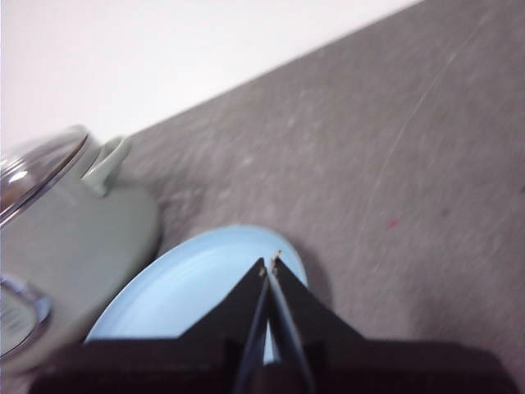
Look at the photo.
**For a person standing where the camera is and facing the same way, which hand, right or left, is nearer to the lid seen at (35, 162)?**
left

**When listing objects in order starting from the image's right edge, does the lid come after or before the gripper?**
after

